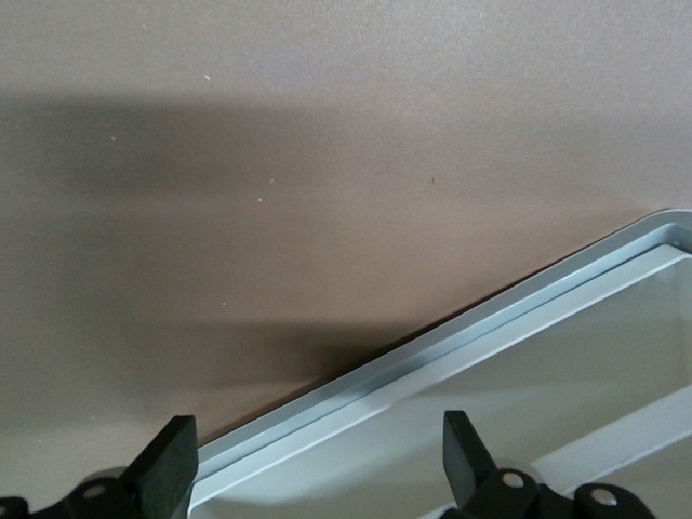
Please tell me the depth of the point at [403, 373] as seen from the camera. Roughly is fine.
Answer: About 19 centimetres.
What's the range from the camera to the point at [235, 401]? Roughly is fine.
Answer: About 21 centimetres.
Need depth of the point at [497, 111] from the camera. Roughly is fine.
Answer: About 16 centimetres.
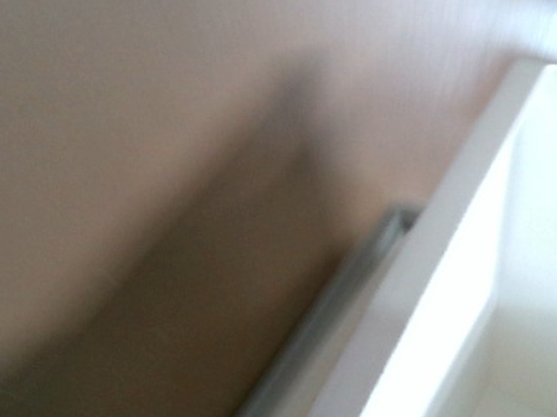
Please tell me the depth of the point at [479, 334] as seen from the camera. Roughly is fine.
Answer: About 29 centimetres.
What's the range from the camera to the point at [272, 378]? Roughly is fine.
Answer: About 29 centimetres.
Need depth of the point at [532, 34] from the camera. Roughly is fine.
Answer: About 47 centimetres.
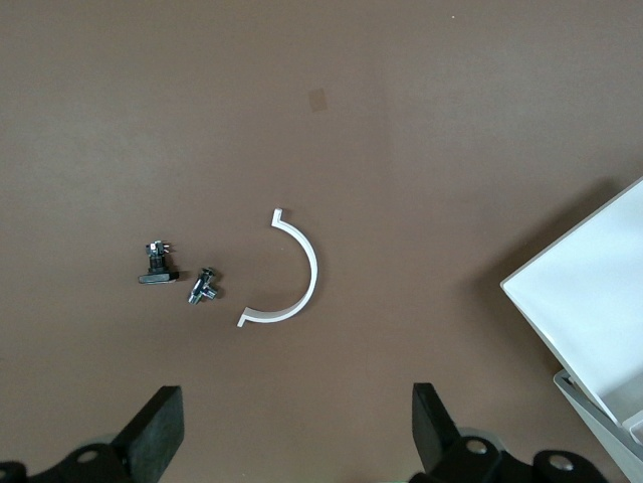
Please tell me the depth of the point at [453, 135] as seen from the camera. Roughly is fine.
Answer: About 56 centimetres.
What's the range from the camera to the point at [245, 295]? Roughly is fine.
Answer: About 62 centimetres.
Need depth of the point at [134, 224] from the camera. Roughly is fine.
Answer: About 60 centimetres.
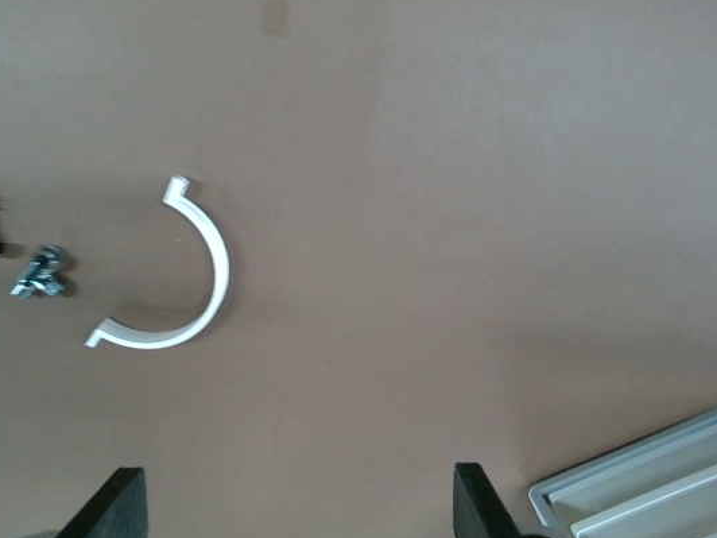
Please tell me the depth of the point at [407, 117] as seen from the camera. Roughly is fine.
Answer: About 49 centimetres.
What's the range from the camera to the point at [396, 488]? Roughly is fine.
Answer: About 60 centimetres.
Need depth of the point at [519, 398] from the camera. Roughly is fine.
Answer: About 58 centimetres.
